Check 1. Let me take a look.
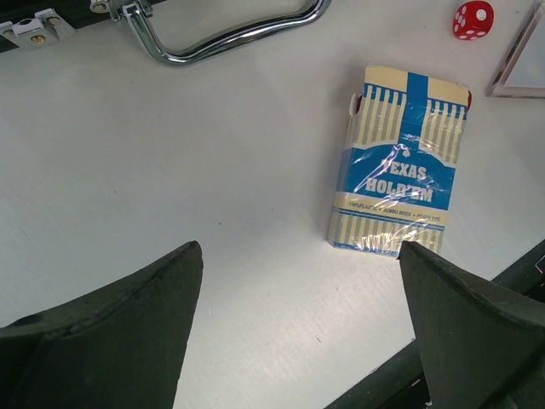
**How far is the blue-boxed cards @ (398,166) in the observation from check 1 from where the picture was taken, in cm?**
20.7

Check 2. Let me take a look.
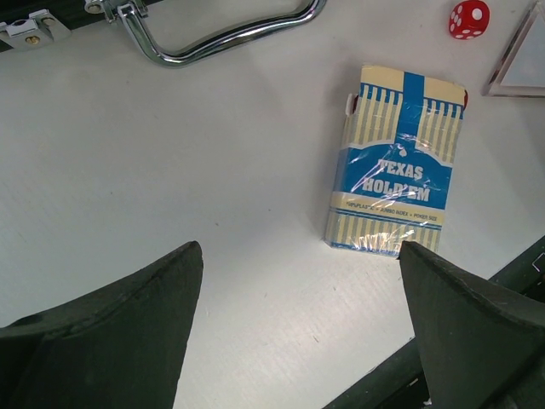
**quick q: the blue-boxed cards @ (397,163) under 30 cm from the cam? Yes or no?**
Yes

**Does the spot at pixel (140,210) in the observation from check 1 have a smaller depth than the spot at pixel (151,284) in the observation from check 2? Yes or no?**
No

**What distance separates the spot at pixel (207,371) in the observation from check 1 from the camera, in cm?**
22.6

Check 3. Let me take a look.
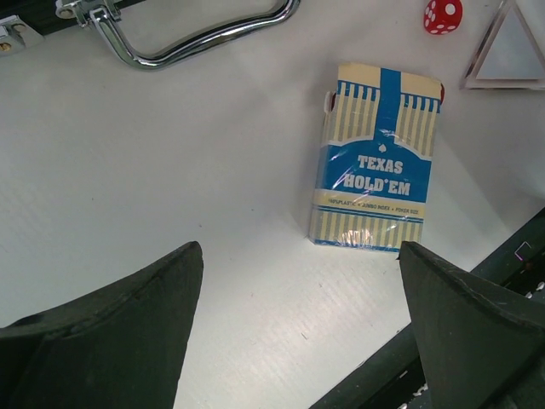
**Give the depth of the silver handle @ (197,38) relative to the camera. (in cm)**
21.3

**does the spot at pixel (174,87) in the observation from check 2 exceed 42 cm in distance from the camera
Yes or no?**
No

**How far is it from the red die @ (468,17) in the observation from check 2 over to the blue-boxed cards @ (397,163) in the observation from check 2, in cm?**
10.0

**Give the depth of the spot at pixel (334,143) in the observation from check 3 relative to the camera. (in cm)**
20.7

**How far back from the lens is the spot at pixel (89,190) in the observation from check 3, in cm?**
21.8

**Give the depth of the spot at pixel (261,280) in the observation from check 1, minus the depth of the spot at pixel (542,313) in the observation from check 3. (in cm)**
15.4

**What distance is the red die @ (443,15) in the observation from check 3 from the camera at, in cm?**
21.4

